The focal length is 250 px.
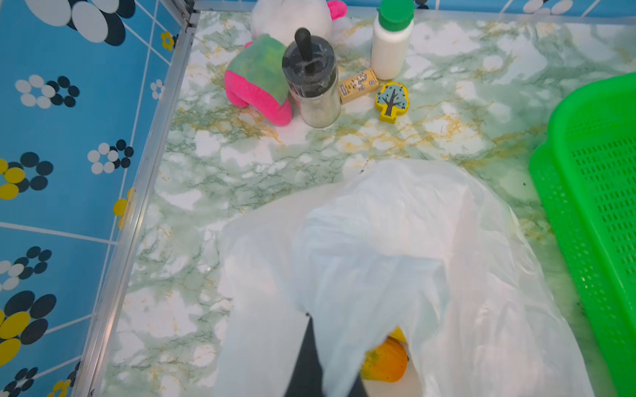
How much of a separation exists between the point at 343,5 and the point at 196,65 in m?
0.26

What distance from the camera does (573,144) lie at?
0.33 meters

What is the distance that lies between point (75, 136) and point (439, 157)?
514 mm

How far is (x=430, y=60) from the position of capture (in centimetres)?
37.3

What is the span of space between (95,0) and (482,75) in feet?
1.87

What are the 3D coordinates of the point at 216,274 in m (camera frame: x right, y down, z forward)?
(-0.143, 0.100, 0.365)

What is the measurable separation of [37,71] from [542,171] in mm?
626

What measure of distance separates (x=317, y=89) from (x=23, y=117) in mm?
350

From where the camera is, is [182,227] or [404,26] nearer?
[404,26]

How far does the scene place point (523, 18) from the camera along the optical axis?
14.37 inches

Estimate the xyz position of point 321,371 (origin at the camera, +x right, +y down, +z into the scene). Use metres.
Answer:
(0.001, 0.041, 0.067)

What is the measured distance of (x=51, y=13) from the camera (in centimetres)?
29.5

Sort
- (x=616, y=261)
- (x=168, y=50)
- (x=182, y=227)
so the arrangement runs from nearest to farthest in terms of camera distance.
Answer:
1. (x=616, y=261)
2. (x=182, y=227)
3. (x=168, y=50)

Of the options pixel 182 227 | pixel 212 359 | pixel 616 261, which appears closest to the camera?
pixel 616 261

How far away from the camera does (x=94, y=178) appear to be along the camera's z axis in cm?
38.5

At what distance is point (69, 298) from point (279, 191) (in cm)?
34.5

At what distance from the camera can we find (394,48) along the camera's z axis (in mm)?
312

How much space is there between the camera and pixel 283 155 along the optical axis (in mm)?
379

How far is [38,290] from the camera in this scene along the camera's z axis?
0.34 metres

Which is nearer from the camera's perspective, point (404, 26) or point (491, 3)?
point (404, 26)

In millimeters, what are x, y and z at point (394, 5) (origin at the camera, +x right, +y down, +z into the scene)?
(90, -212, 275)

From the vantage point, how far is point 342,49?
1.285 feet
